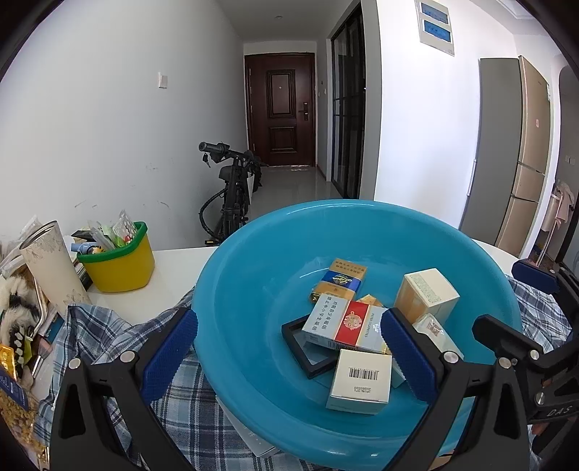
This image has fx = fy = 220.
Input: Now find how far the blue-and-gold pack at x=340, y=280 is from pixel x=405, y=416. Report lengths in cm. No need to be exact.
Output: Looks like 20 cm.
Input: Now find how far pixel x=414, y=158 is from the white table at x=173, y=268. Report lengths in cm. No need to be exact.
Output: Looks like 158 cm.
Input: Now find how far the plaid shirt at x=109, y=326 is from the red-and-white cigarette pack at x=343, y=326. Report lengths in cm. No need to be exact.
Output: Looks like 30 cm.
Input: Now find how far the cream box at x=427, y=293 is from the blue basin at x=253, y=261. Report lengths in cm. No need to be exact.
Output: Looks like 21 cm.
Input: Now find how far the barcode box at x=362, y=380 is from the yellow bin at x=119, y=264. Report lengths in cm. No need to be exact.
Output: Looks like 36 cm.
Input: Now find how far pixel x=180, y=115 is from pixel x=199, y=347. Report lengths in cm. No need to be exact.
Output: Looks like 146 cm.
